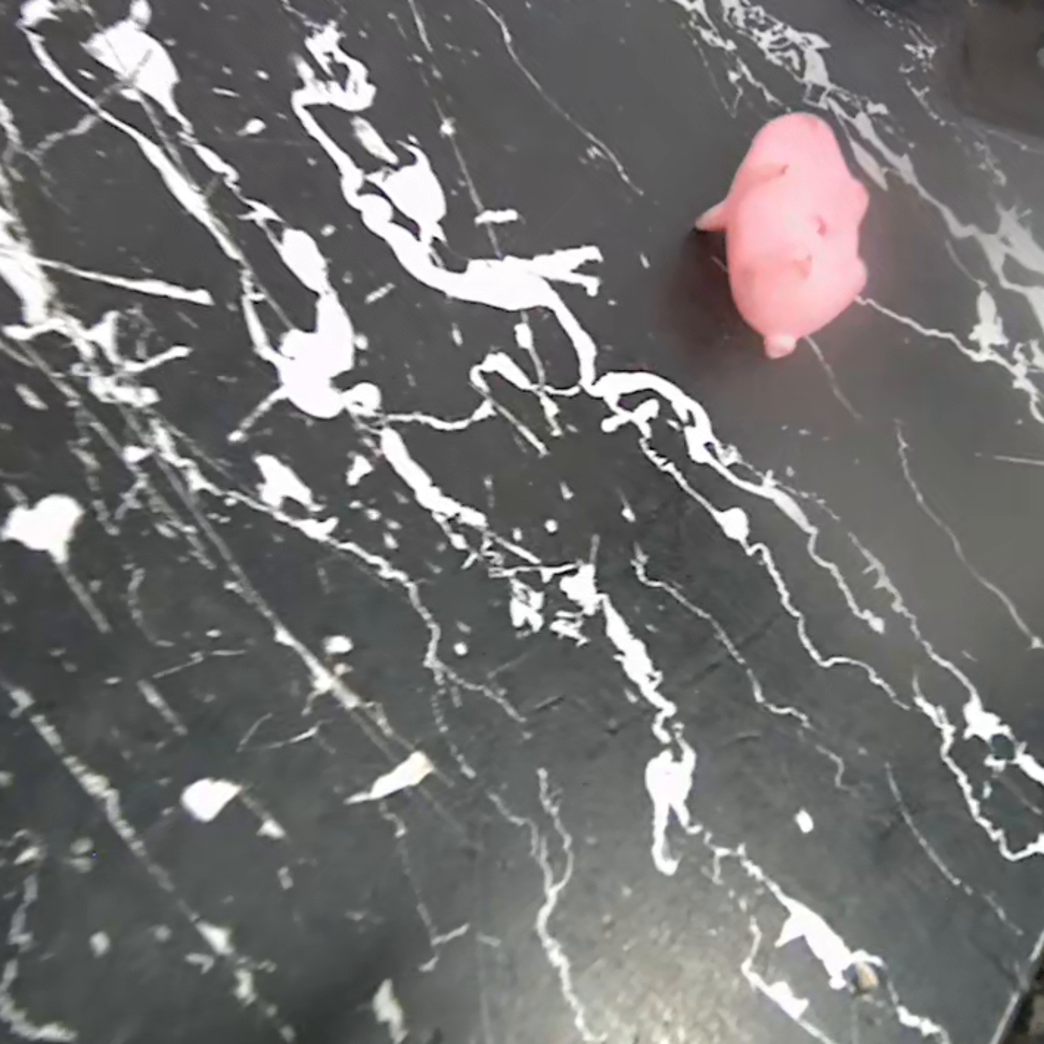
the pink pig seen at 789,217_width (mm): 36
